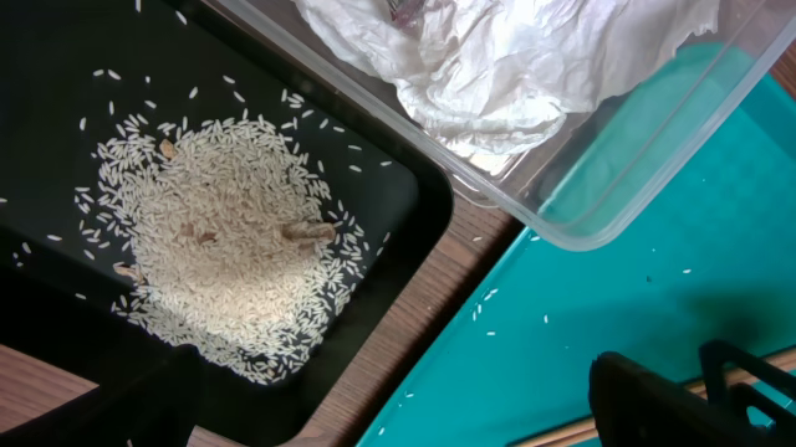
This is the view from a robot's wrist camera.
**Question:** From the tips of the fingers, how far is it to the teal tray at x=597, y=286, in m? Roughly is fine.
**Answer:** 0.22

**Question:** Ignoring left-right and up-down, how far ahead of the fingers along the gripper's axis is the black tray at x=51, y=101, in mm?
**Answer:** 138

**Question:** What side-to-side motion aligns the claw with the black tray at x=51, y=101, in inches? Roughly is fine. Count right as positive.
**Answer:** -7

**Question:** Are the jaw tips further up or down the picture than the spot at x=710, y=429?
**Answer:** up

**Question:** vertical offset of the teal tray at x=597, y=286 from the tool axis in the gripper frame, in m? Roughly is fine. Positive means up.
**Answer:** -0.08

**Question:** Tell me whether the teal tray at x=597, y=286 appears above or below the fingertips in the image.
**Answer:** above

